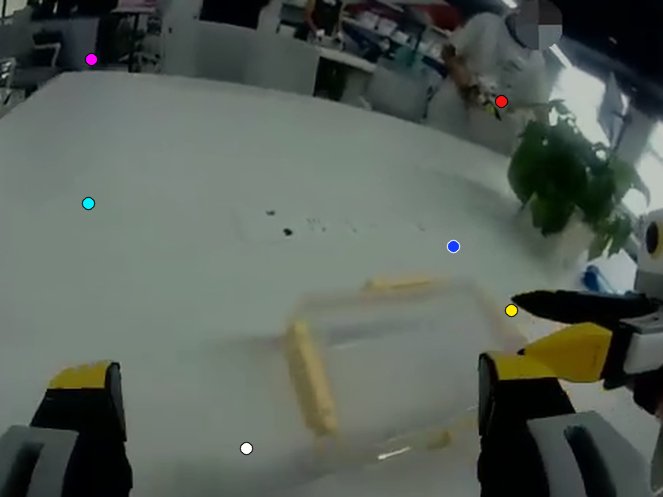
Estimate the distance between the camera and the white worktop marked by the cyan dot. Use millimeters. I'd estimate 248mm.
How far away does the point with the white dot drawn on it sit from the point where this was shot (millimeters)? It's roughly 162mm from the lens.
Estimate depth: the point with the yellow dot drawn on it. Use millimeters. Maybe 368mm.
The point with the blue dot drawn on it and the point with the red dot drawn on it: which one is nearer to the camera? Closer: the point with the blue dot drawn on it
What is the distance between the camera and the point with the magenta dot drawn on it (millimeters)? The camera is 2335mm from the point with the magenta dot drawn on it.
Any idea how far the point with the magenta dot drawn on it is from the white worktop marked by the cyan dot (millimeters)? 3997mm or so.
